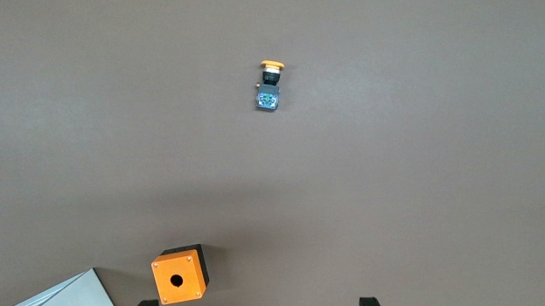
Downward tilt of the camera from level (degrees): 86
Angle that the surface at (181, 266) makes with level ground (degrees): 1
